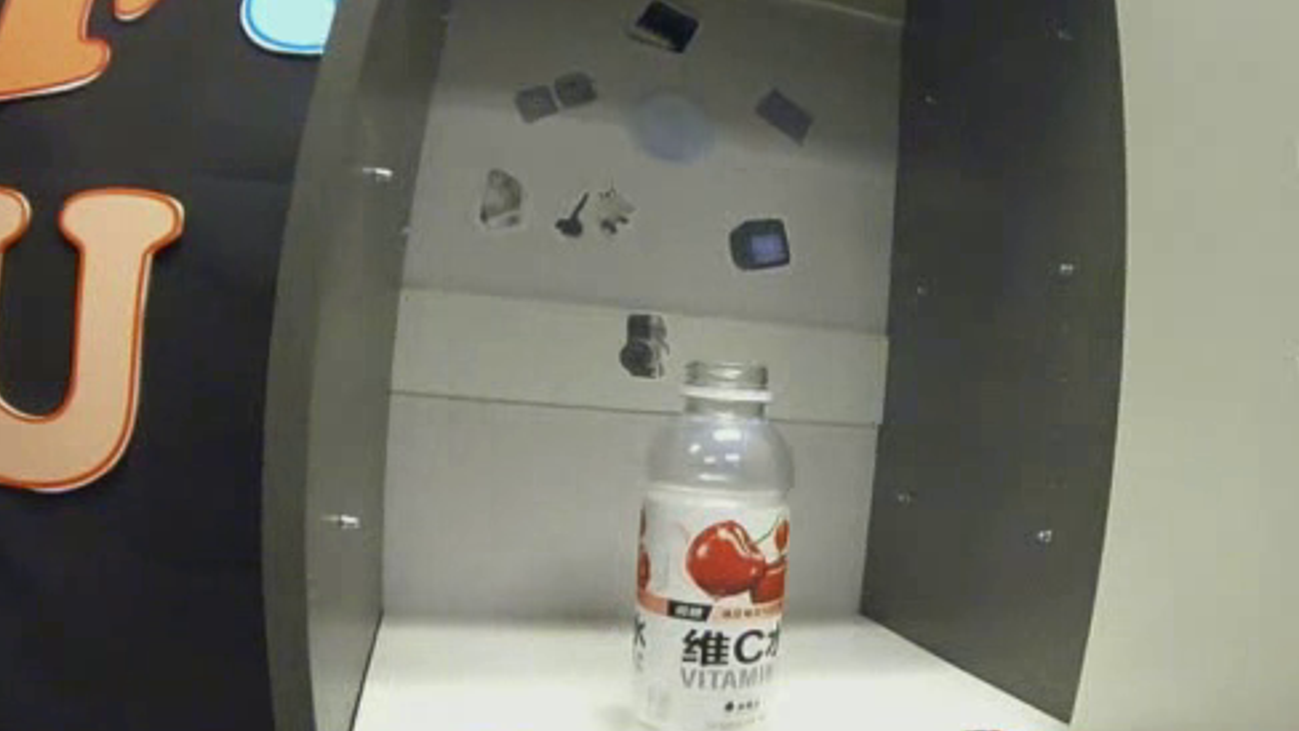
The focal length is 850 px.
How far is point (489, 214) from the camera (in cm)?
56.2
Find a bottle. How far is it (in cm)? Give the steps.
Position in the image: (716, 510)
Edges: (639, 560), (785, 572)
Size in pixels = √((785 − 639)² + (572 − 560)²) = 146 px
True size ≈ 6.1 cm
Depth = focal length × true size / size in pixels = 850 × 6.1 / 146 = 35.5 cm
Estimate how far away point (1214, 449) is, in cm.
31.8
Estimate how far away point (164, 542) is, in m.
0.61
